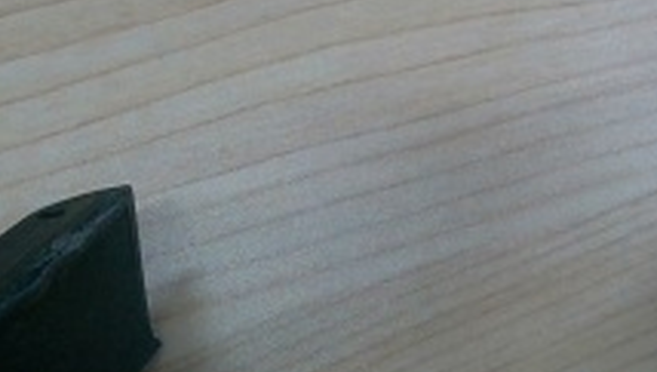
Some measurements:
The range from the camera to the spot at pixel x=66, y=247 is 0.07 meters.
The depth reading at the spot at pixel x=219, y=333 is 0.10 meters.
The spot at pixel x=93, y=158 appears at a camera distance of 0.11 meters.
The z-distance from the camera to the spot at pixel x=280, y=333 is 0.10 meters.
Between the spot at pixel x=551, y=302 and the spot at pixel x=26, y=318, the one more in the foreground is the spot at pixel x=26, y=318.
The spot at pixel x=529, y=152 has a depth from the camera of 0.10 meters.
